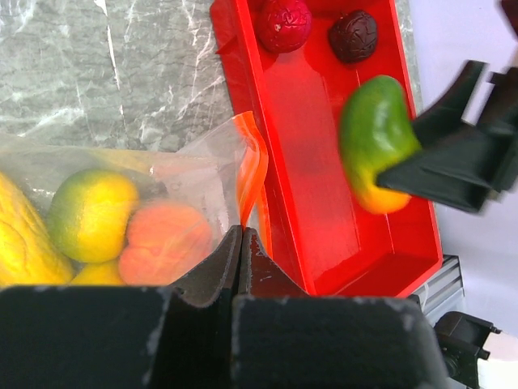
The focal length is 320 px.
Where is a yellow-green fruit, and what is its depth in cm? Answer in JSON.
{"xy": [89, 212], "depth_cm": 24.8}
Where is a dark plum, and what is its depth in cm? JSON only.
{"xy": [353, 36], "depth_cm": 44.7}
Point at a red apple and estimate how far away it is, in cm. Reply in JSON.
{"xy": [283, 23], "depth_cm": 36.1}
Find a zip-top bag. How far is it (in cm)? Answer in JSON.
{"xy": [202, 170], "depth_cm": 34.1}
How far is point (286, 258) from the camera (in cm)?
36.2
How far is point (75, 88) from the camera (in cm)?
28.5
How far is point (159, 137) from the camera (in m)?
0.327
